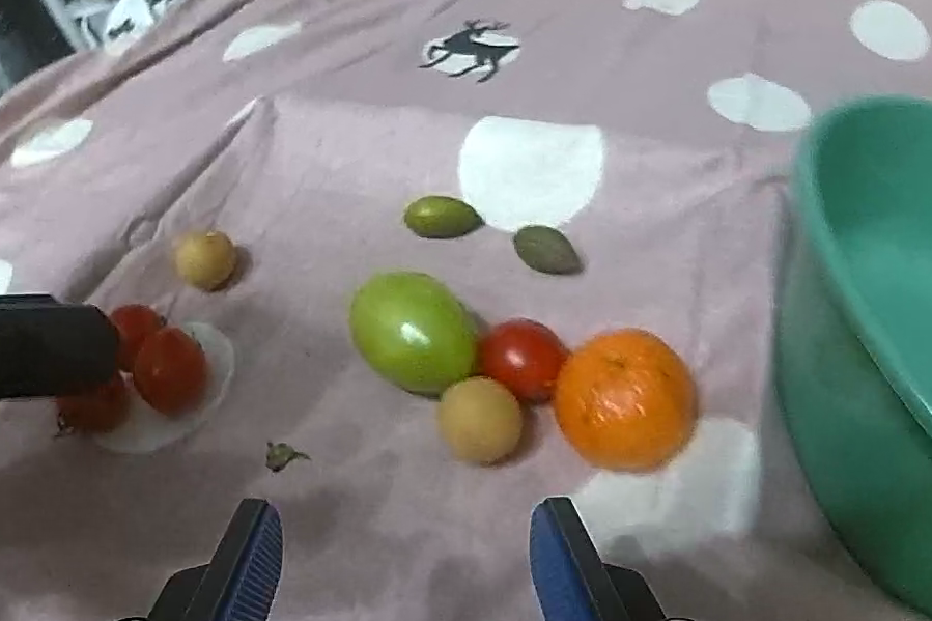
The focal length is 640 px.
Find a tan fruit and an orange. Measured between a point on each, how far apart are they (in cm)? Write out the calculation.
Tan fruit: pixel (479, 418), depth ≈ 19.6 cm
Orange: pixel (623, 399), depth ≈ 17.7 cm
Gap in the image plane ≈ 4.1 cm
Depth gap = 19.6 − 17.7 = 1.9 cm
Distance = √(gap in the image plane² + depth gap²) = √(4.1² + 1.9²) = 4.5 cm
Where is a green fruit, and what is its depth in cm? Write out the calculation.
Pixel: (411, 329)
Edges: (375, 370), (451, 294)
Size in the image = √((451 − 375)² + (370 − 294)²) = 107 px
Real size ≈ 3.7 cm
Distance from the camera = focal length × real size / size in the image = 640 × 3.7 / 107 = 22.1 cm
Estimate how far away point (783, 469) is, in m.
0.160
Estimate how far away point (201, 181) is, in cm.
31.4
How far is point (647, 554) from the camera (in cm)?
14.4
